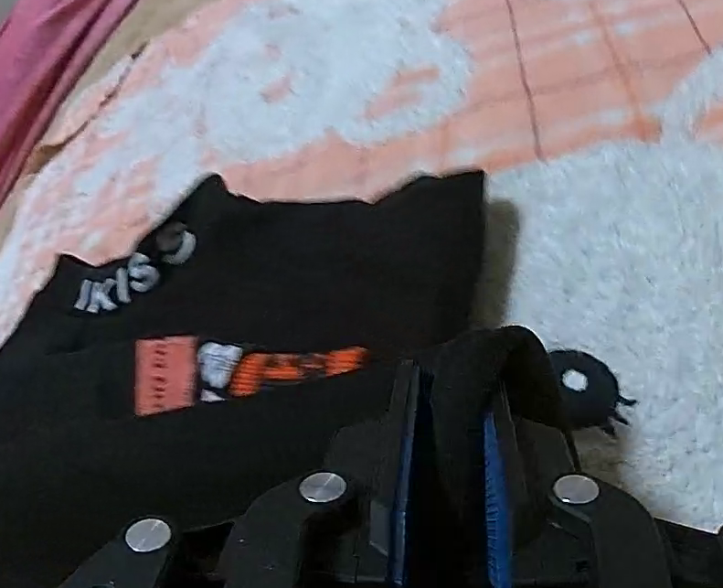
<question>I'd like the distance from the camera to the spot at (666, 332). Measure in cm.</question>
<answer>14.6 centimeters</answer>
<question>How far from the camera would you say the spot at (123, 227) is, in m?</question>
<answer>0.350 meters</answer>
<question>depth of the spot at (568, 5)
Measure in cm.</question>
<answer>23.5 centimeters</answer>
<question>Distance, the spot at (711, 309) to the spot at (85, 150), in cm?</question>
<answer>52.9 centimeters</answer>
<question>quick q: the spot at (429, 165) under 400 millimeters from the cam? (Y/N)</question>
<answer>Y</answer>
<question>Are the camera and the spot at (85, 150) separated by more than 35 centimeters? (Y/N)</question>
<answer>Y</answer>
